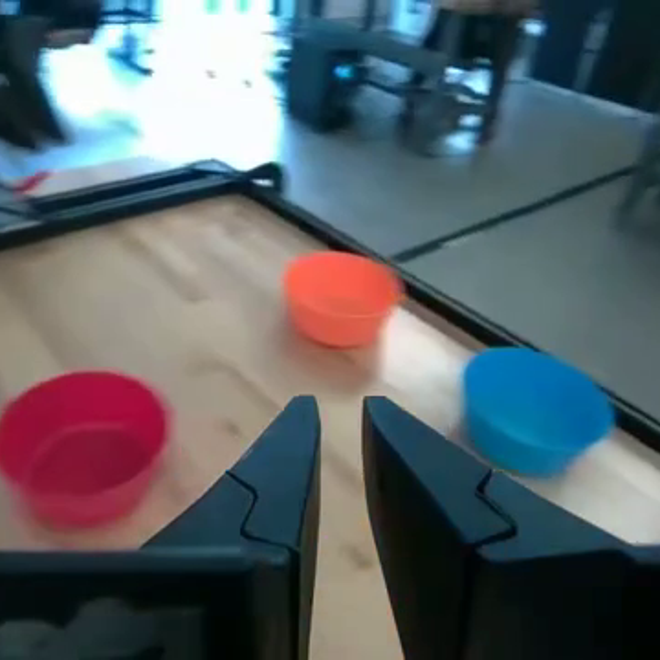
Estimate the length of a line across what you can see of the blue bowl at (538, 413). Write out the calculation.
Actual size ≈ 10.8 cm
Edges: (463, 380), (591, 444)
Size in pixels = √((591 − 463)² + (444 − 380)²) = 143 px
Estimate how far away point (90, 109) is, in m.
3.650
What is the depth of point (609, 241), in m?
2.853
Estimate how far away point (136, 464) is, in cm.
44.1
